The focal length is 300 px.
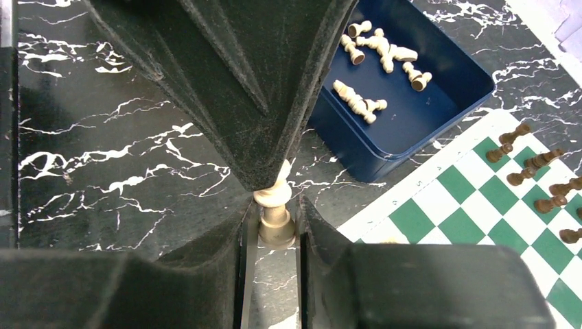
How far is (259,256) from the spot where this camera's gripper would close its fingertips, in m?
0.128

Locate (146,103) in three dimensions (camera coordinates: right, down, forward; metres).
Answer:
(-0.151, -0.066, 0.307)

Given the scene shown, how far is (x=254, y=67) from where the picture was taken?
0.084 m

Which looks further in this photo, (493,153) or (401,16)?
(401,16)

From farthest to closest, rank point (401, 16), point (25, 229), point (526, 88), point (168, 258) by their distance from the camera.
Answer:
point (526, 88)
point (401, 16)
point (25, 229)
point (168, 258)

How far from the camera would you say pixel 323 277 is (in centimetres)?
6.9

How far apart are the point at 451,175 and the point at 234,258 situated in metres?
0.297

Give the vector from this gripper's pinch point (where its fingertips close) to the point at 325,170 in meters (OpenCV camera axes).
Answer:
(0.043, -0.015, 0.158)

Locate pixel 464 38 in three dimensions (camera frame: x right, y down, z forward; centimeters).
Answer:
(25.8, -19.4, 44.0)

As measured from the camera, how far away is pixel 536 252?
0.303 m

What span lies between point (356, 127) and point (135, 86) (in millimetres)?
235

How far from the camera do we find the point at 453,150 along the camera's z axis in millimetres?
343

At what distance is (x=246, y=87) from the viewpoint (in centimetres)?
8.7

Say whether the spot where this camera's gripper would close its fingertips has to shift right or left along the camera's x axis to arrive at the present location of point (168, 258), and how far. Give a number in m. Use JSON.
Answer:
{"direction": "left", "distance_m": 0.023}

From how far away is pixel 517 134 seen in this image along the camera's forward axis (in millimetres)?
343

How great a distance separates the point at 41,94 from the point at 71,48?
6.6cm

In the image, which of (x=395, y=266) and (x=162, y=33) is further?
(x=162, y=33)

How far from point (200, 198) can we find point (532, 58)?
0.518 m

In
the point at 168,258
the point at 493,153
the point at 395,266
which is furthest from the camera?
the point at 493,153

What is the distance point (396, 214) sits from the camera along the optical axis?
0.971 ft

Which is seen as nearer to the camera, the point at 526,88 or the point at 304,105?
the point at 304,105

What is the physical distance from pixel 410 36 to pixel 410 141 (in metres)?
0.147

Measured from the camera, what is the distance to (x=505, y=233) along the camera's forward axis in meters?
0.307

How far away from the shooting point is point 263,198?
0.409ft

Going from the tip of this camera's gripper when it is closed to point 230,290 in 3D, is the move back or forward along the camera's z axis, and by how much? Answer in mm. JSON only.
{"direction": "back", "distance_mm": 48}

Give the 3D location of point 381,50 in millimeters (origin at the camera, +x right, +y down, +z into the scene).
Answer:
(116, -150, 380)

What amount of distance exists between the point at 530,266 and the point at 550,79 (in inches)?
21.70
